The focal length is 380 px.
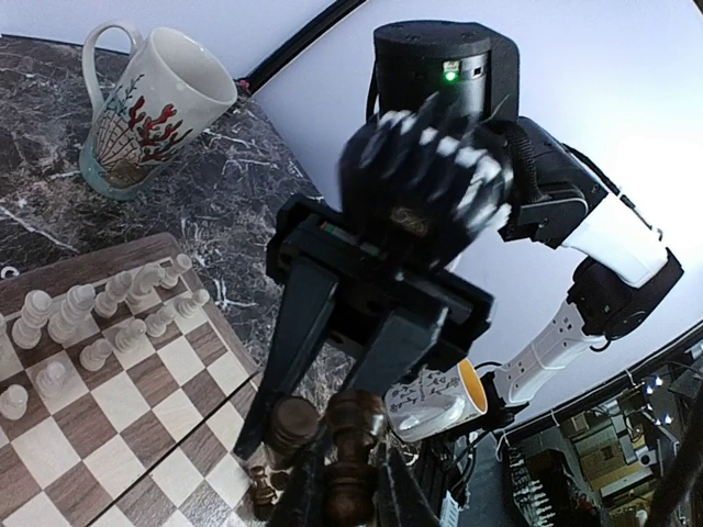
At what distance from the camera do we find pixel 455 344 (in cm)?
15.6

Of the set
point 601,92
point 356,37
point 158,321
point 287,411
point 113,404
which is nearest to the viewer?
point 287,411

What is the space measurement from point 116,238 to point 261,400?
0.773 feet

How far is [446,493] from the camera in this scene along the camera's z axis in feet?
1.606

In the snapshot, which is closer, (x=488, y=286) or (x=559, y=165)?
(x=559, y=165)

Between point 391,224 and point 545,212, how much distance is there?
0.139 metres

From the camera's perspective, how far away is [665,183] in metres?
0.553

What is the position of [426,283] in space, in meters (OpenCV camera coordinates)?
(0.034, 0.008, 0.149)

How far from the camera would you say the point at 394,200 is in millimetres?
85

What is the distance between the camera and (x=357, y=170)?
0.083 meters

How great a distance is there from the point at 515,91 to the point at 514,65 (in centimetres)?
1.5

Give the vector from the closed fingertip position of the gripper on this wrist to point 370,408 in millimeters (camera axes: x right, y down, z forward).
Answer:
(5, -16, 3)

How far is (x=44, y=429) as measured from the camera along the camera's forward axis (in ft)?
0.473

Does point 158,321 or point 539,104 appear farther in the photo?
point 539,104

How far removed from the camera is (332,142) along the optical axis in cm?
76.9

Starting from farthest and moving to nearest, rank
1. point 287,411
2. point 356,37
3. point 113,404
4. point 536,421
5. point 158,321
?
point 536,421
point 356,37
point 158,321
point 113,404
point 287,411

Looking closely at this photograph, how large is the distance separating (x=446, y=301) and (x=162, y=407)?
191 mm

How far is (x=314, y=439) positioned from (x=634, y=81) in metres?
0.827

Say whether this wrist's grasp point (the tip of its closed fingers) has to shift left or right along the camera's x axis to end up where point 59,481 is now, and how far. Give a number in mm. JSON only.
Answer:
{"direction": "left", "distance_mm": 150}

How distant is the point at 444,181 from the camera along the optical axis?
0.240ft

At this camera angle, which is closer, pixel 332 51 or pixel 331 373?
pixel 331 373

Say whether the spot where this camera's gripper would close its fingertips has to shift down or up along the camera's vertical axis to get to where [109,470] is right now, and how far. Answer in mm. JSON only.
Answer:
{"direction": "down", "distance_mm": 62}

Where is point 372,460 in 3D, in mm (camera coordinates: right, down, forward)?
(7, 47, 82)

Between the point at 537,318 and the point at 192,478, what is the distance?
0.720 m

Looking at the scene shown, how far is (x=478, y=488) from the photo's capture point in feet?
1.896

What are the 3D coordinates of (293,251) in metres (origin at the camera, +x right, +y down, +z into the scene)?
(-0.019, -0.005, 0.146)

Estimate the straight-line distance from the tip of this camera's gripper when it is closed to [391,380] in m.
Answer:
0.043
